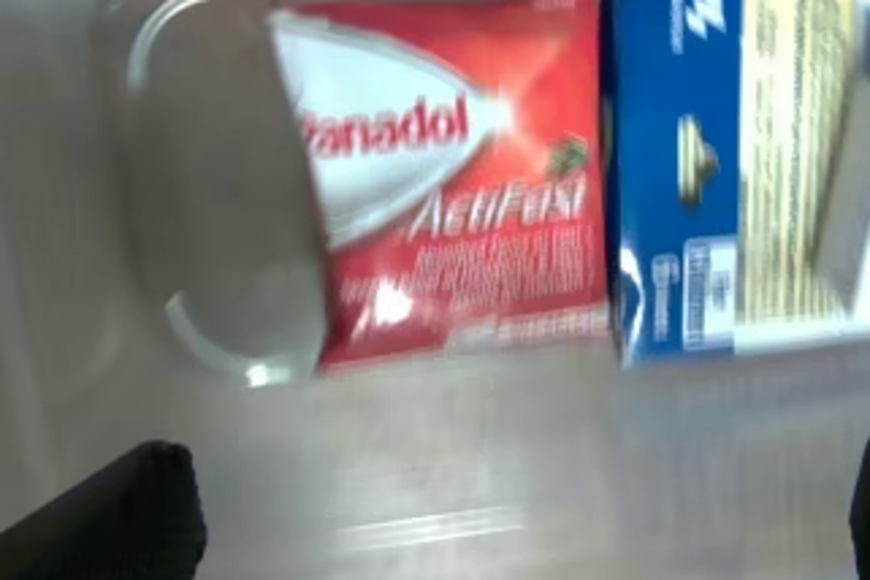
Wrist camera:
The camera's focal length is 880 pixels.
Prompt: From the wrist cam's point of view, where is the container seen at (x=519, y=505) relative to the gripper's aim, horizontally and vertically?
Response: The offset is 0.5 cm right and 12.8 cm down.

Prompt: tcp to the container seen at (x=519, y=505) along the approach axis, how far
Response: 11.7 cm from the fingertips.

